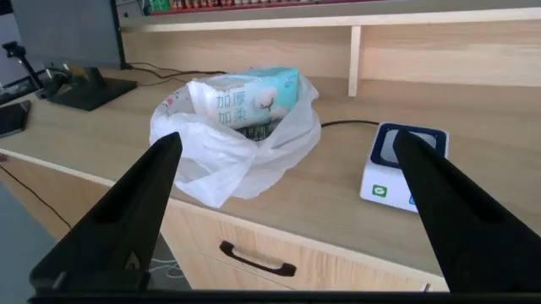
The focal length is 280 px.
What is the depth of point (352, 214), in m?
0.37
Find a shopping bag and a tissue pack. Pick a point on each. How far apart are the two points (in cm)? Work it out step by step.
Shopping bag: at (225, 172), depth ≈ 34.9 cm
Tissue pack: at (253, 93), depth ≈ 48.5 cm
Difference in the image plane ≈ 13.2 cm
Depth difference = 48.5 − 34.9 = 13.6 cm
Total distance = √(difference in the image plane² + depth difference²) = √(13.2² + 13.6²) = 19.0 cm
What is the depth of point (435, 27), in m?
0.56
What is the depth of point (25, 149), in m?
0.64
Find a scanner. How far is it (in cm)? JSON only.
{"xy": [385, 179], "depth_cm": 35.7}
